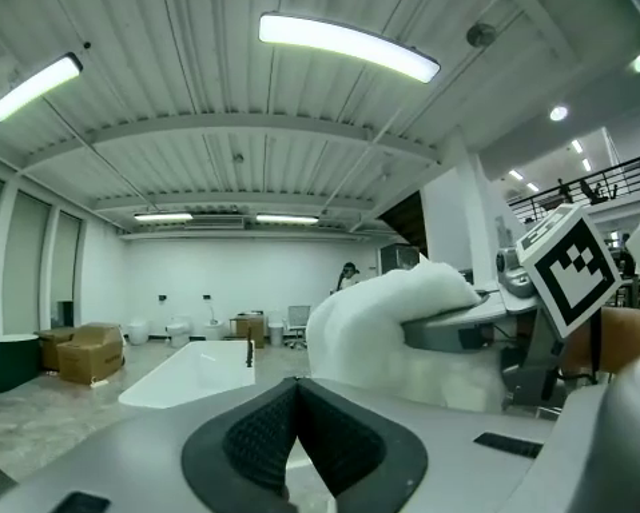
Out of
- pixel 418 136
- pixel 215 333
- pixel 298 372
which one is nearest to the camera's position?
pixel 418 136

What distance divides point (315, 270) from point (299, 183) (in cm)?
244.2

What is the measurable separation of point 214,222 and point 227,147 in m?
2.17

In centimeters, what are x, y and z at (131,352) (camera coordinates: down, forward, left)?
(177.6, 265.6, 360.8)

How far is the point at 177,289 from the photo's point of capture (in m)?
4.13

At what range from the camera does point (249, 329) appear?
348.9cm

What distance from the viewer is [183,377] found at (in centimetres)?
137.7

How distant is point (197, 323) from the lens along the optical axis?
412.5 cm

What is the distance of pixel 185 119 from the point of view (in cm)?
160.7

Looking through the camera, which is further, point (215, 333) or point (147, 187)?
point (215, 333)

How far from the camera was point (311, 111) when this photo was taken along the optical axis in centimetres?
192.0

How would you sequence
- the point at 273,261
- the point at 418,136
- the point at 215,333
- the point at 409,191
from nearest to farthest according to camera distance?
the point at 418,136 → the point at 409,191 → the point at 215,333 → the point at 273,261

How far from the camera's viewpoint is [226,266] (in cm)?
458.3

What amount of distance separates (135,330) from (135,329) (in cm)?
3.1

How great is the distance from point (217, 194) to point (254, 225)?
1.63 m

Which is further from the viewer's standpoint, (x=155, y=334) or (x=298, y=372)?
(x=155, y=334)

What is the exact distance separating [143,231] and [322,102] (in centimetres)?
487.5

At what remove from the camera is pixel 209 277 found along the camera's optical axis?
441.5 cm

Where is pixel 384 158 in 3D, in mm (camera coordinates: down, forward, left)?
(-1397, 2764, -920)

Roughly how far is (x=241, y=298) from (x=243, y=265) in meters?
0.82

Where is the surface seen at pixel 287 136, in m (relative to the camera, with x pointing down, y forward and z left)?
(-1.438, 2.260, 0.351)

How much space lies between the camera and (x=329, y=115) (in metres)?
2.00
